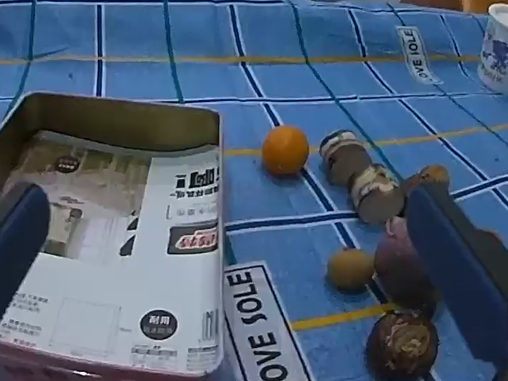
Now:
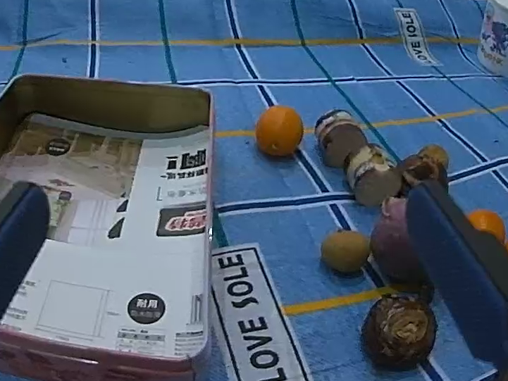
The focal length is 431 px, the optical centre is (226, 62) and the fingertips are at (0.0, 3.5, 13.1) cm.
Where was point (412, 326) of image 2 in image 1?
[416, 341]
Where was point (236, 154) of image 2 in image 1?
[243, 173]
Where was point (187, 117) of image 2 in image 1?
[195, 136]
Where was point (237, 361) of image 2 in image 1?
[248, 375]
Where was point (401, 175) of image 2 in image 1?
[404, 194]
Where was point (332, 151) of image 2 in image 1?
[337, 170]
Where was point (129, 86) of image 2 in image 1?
[137, 105]
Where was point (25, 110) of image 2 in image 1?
[33, 127]
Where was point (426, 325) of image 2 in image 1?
[428, 339]
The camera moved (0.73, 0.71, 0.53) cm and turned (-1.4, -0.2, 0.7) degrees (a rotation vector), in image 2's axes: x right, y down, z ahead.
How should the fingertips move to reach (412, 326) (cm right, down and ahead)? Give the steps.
Match in image 1: (416, 341)
Lens distortion: too large to triangulate
Depth ~ 15.9 cm
Right of the camera ~ 8.7 cm
Down from the camera ~ 12.3 cm
From the fingertips = (right, down, depth) - fingertips = (8.7, 12.3, 15.9) - (0.0, 3.5, 13.1) = (8.7, 8.8, 2.8) cm
Is that point where the fingertips would close? no
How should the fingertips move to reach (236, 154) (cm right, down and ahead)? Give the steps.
Match in image 1: (243, 173)
Lens distortion: small
With the camera's turn undone = (243, 173) rotated by (1.4, 0.2, -0.7) degrees = (246, 162)
Parallax in x = 246 - 236 = 10 px
Pixels from centre = 246 - 226 = 20 px
Depth = (focal length * move right - pixels from centre * move ahead) / parallax = (431 * 0.73 - 20 * 0.53) / 10 = (314.63 - 10.6) / 10 = 304.03 / 10 = 30.4 cm
Right of the camera = (x - centre x) * depth / focal length = (236 - 226) * 30.4 / 431 = 0.7 cm
Down from the camera = (y - centre y) * depth / focal length = (154 - 62) * 30.4 / 431 = 6.5 cm
From the fingertips = (right, down, depth) - fingertips = (0.7, 6.5, 30.4) - (0.0, 3.5, 13.1) = (0.7, 3.0, 17.3) cm
Is that point where the fingertips would close? no
